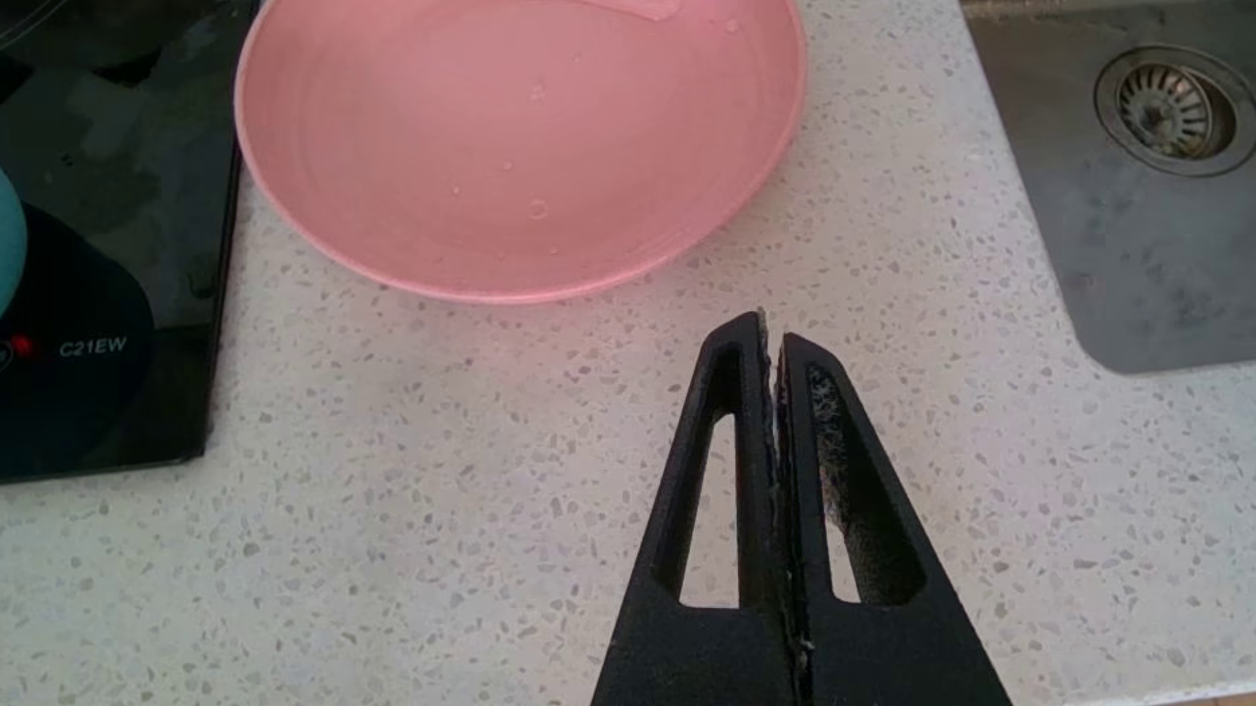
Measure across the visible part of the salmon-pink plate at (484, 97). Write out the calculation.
Actual size ≈ 20.3 cm
Edges: (235, 97), (803, 97)
Size in pixels = 803 − 235 = 568 px
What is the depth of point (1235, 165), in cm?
58.9
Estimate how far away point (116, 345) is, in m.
0.290
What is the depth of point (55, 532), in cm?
26.6
